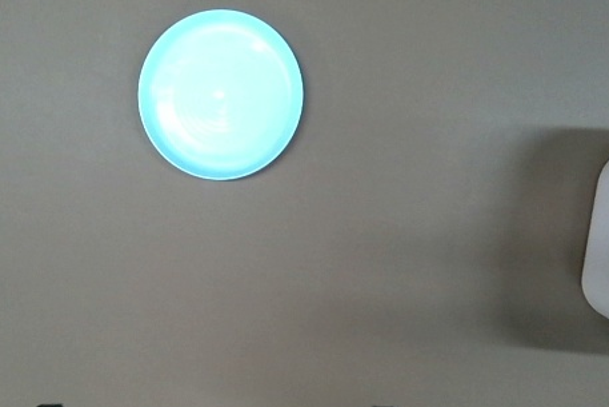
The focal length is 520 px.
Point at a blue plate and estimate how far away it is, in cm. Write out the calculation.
Pixel: (220, 82)
Edge pixels: (221, 10), (221, 179)
Apparent span = 179 - 10 = 169 px
Real span ≈ 18.5 cm
Depth = focal length × real span / apparent span = 520 × 18.5 / 169 = 56.9 cm
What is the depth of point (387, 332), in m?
0.62
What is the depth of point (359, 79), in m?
0.58
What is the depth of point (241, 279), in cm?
62.0
